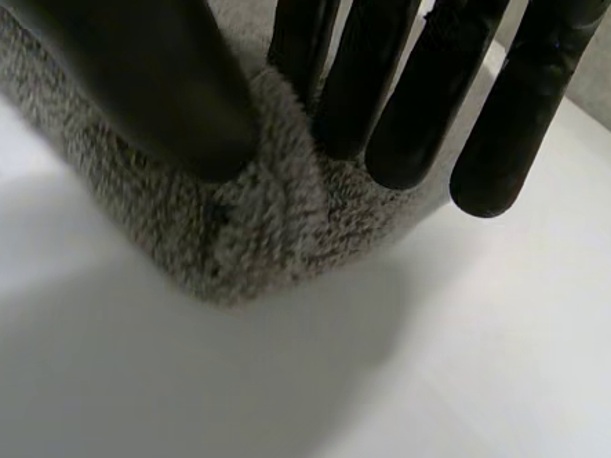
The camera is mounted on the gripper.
Prompt: Guess how far the spot at (x=476, y=385) is from the lens. Roughly is fine.
Response: Along the camera's viewing axis, the spot at (x=476, y=385) is 149 millimetres out.

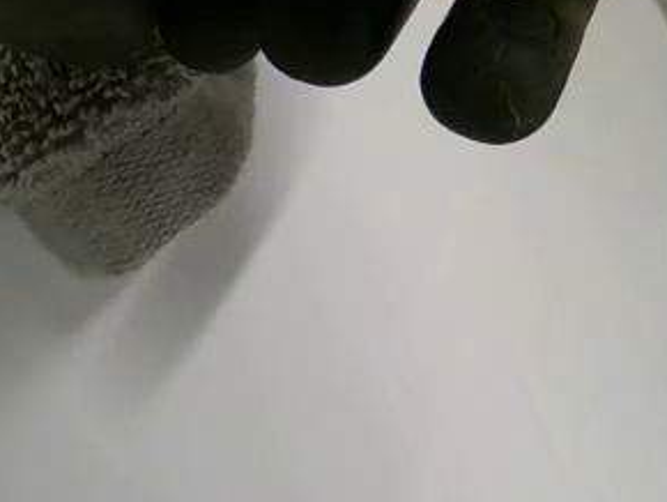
Prompt: Guess how far the spot at (x=394, y=353) is from the lens. Roughly is fine.
Response: Along the camera's viewing axis, the spot at (x=394, y=353) is 246 millimetres out.

